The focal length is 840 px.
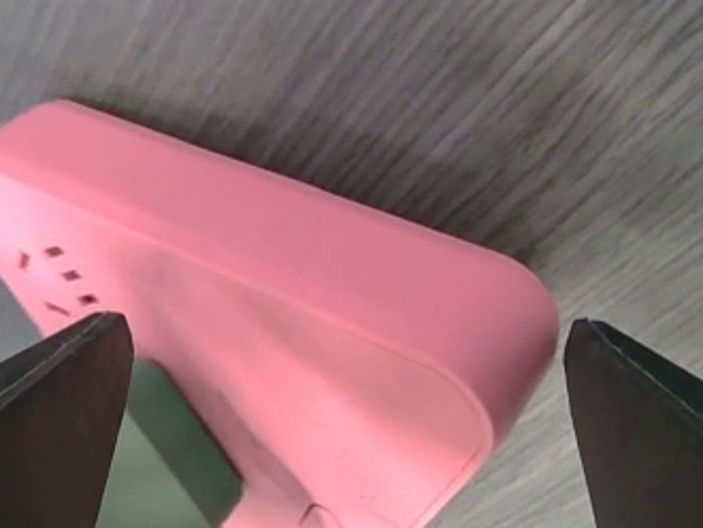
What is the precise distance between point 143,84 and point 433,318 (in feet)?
0.31

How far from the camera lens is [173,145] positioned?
17.8 cm

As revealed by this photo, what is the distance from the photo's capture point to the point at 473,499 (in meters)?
0.22

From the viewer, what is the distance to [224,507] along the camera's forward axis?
18.9 cm

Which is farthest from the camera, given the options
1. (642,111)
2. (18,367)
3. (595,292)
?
(595,292)

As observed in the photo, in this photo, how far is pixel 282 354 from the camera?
0.15 meters

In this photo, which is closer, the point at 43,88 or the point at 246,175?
the point at 246,175

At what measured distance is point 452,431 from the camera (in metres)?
0.14

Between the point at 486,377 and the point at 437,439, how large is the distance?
0.054ft

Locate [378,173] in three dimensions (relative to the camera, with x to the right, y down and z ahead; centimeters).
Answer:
(0.6, -1.9, 17.8)

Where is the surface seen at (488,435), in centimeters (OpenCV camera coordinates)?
(2.2, 2.8, 13.7)

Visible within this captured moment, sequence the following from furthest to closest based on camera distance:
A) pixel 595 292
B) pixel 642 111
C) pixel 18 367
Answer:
1. pixel 595 292
2. pixel 642 111
3. pixel 18 367

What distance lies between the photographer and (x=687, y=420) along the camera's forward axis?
0.09m

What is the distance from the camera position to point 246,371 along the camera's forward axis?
164 millimetres

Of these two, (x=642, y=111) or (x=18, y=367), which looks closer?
(x=18, y=367)

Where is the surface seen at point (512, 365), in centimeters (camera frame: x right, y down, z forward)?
(2.7, 1.7, 13.9)

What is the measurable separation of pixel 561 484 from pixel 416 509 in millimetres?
59

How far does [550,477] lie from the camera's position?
0.672 feet

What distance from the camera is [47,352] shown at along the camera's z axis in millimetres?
117

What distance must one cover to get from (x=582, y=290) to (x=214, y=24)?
95mm

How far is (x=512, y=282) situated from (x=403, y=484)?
4.4 centimetres

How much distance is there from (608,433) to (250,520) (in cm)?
10.8
